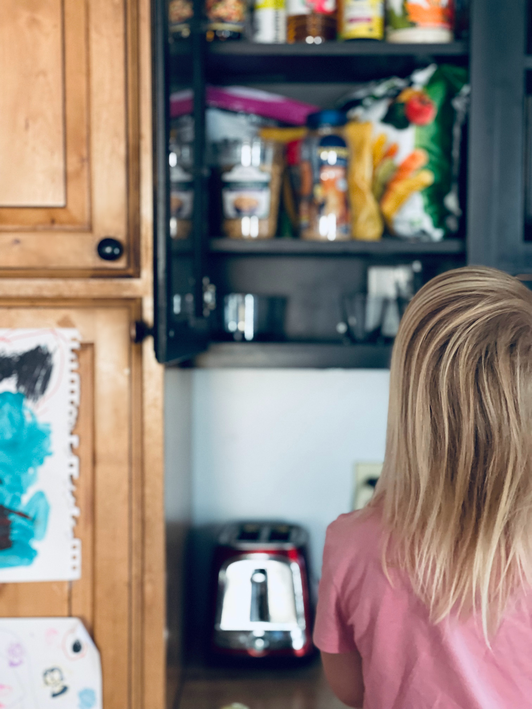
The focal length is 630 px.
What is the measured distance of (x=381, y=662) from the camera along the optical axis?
0.80 meters

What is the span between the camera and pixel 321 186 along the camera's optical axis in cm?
123

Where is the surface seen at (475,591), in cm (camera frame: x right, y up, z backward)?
(25, -28, -75)

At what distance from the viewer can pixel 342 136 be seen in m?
1.24

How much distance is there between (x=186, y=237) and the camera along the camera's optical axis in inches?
43.6

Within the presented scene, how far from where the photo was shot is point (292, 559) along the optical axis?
1.32 metres

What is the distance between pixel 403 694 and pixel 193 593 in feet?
2.67

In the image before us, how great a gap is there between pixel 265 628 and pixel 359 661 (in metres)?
0.38

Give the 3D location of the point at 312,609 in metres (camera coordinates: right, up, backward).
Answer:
(0.11, -0.59, -1.45)

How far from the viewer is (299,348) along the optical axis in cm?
124

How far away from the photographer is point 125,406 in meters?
1.04

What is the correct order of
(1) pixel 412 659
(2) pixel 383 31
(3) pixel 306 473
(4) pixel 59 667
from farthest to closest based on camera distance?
(3) pixel 306 473, (2) pixel 383 31, (4) pixel 59 667, (1) pixel 412 659

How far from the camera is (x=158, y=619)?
3.41 ft

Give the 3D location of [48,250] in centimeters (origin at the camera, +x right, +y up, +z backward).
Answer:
(-36, 17, -103)

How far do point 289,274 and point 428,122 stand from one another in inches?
17.9

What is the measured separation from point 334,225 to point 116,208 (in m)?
0.43

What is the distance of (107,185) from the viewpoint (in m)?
1.02

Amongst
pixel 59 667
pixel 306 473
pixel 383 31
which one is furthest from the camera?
pixel 306 473

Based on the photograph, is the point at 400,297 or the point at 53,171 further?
the point at 400,297

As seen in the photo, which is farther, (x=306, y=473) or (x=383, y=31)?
(x=306, y=473)

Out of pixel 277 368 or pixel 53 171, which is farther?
pixel 277 368

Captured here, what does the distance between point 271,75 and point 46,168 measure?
58 cm

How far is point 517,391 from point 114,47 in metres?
0.81
